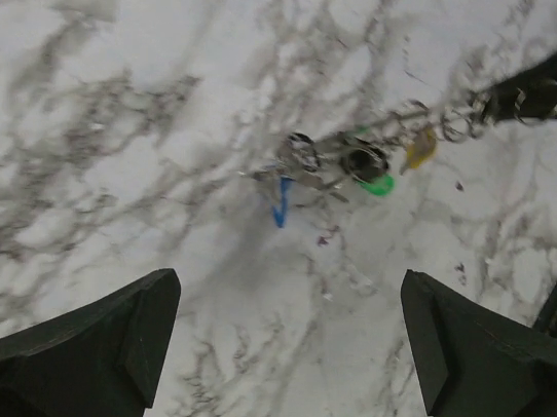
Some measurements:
Sorting the blue tag at (280, 213) and the green key tag at (380, 189) by pixel x in descending order, which comes first, the blue tag at (280, 213) or the green key tag at (380, 189)?
a: the green key tag
b: the blue tag
a
If this photo were rotated 90 degrees clockwise, would the green key tag at (380, 189) be below or above the blue tag at (280, 213)?
a: below
b: above
a
